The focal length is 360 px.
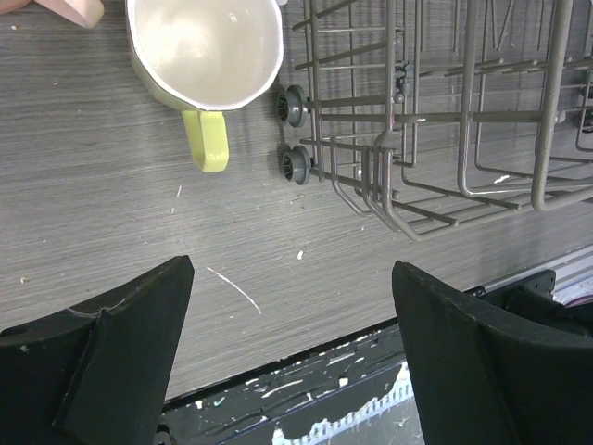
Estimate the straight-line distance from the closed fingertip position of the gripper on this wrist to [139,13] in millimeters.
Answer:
145

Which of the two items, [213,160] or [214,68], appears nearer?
[213,160]

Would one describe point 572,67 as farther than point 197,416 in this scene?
Yes

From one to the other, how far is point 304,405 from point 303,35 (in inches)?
15.70

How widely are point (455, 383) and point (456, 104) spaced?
403mm

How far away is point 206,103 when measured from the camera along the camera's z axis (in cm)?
19.8

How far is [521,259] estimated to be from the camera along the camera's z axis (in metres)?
0.550

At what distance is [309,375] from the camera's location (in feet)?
1.386

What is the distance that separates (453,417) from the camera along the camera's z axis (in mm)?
93

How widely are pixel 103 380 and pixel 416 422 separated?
55.8cm

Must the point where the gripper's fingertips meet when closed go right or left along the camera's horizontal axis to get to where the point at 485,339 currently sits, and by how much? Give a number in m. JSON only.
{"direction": "right", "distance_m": 0.043}

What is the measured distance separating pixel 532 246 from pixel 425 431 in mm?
551

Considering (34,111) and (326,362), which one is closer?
(34,111)

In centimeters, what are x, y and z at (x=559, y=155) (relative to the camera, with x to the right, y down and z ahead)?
(38.8, -10.2, 52.9)

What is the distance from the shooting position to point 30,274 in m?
0.279

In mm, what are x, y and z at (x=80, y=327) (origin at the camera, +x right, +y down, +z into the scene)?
(-46, 22, 76)

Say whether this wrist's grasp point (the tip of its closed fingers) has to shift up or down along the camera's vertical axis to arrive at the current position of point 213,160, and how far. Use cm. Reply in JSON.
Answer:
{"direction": "up", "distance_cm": 5.6}

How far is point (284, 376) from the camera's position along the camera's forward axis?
0.408 meters

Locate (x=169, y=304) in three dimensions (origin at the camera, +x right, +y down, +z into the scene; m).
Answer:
(-0.044, 0.028, 0.124)

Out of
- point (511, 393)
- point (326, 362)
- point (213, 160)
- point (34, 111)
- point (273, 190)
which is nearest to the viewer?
point (511, 393)

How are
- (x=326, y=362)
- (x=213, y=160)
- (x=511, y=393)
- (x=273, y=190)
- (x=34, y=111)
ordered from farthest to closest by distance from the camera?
(x=326, y=362)
(x=273, y=190)
(x=34, y=111)
(x=213, y=160)
(x=511, y=393)

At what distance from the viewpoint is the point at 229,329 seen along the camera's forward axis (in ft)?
1.197

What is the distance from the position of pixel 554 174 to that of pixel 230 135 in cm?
49.2

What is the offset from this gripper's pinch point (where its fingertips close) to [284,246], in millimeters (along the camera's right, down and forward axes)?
(-9, 5, 220)

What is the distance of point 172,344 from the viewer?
0.421 ft

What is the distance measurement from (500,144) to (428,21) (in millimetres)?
191

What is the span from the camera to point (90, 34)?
259 mm
